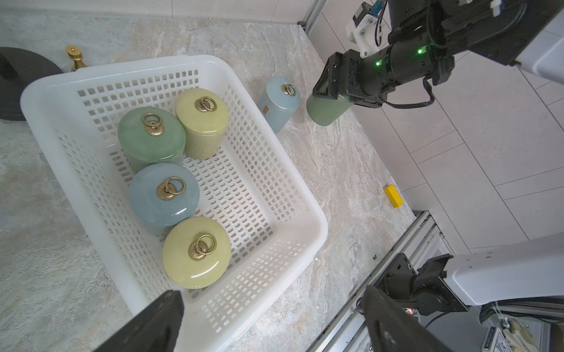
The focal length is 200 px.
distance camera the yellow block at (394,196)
56.1 cm
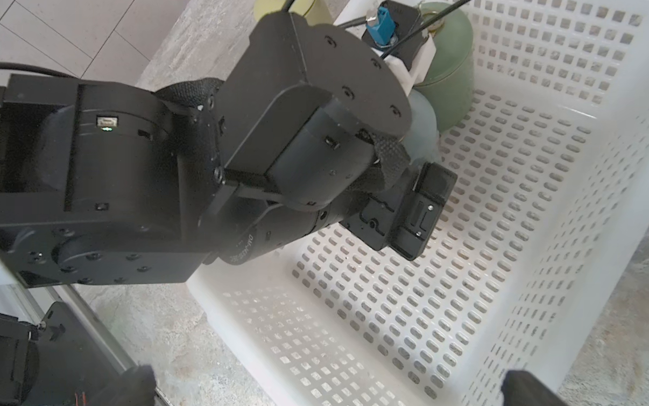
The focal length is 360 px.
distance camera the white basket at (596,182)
27.1 cm
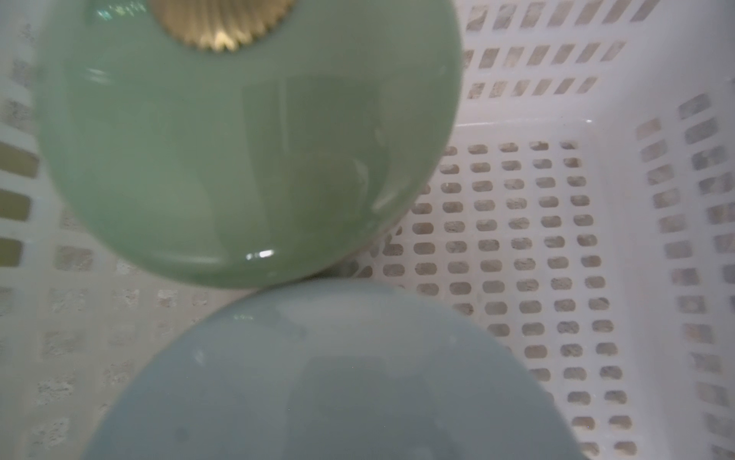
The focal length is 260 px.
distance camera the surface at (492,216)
12.2 cm
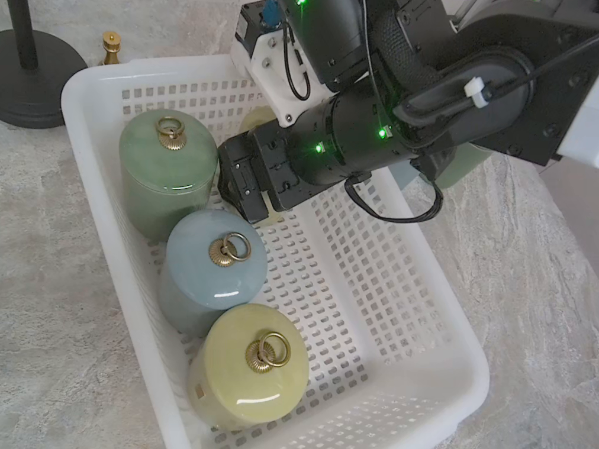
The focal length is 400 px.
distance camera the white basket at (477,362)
33.4 cm
